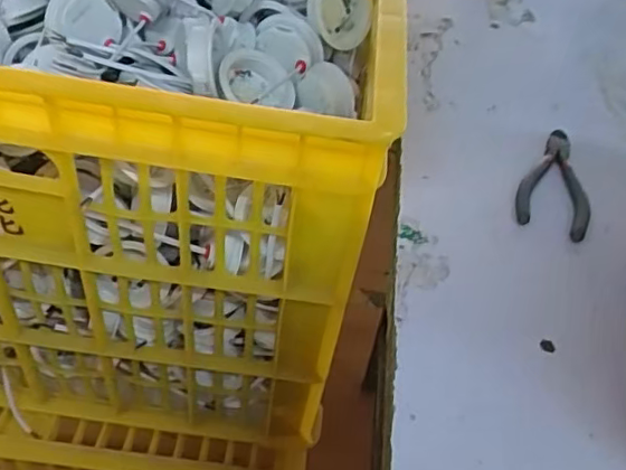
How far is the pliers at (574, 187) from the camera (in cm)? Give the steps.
Opposite edges: (556, 130), (578, 242)
Physical size across the view ≈ 8.5 cm
Apparent size = √((578 - 556)² + (242 - 130)²) = 114 px
Focal length ≈ 640 px
Distance = focal length × physical size / apparent size = 640 × 8.5 / 114 = 47.7 cm
